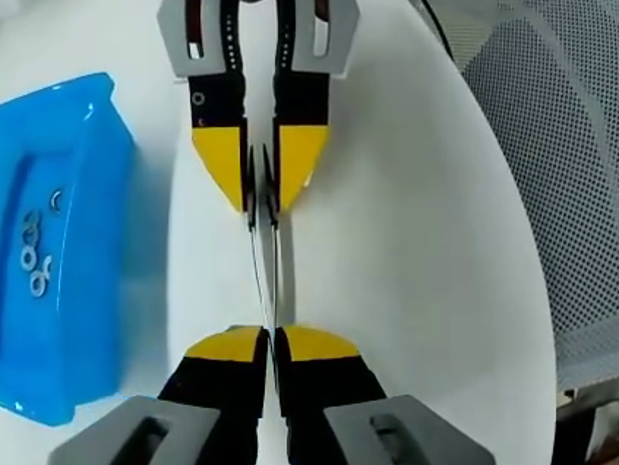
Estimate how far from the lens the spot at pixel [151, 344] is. ~0.129 m.
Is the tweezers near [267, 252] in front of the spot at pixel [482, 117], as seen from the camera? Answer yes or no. Yes.
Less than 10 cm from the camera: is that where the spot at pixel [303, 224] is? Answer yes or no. No.
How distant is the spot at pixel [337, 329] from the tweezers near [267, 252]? ~0.050 m.
